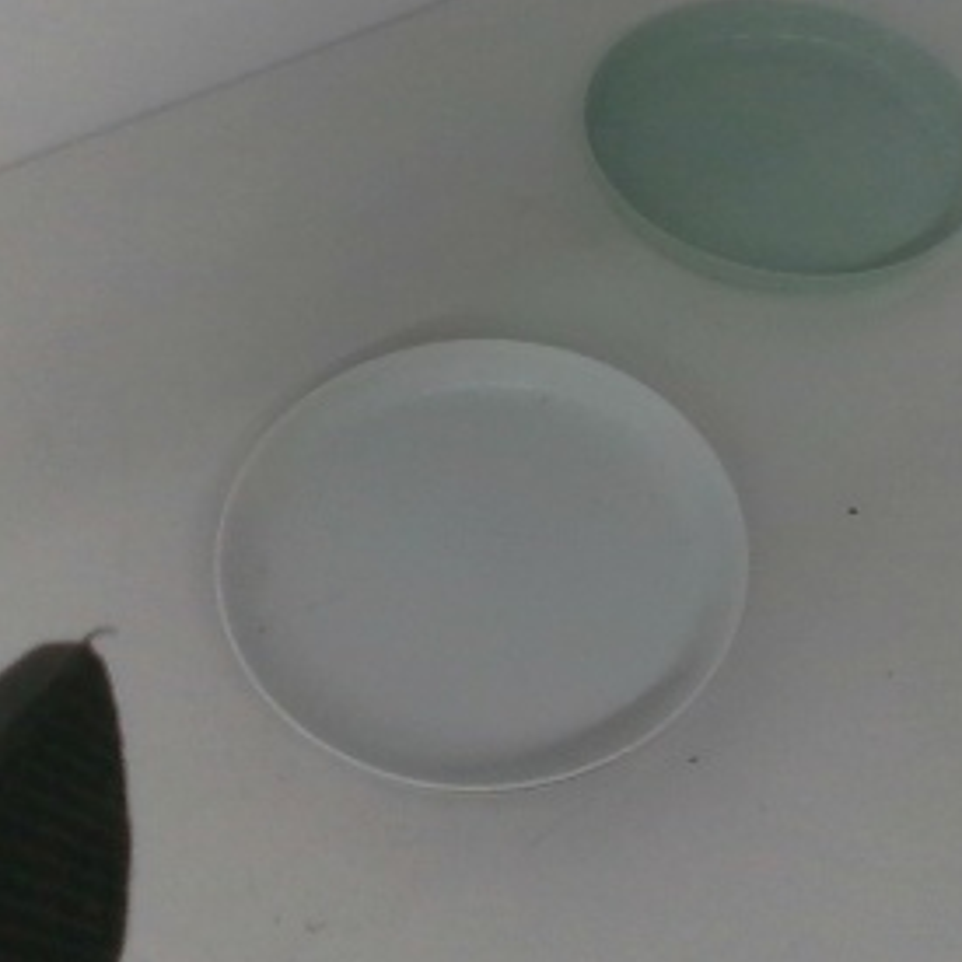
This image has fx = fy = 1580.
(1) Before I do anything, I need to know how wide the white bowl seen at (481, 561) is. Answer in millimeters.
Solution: 189mm
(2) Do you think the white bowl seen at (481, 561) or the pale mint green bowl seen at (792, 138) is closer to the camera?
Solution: the white bowl
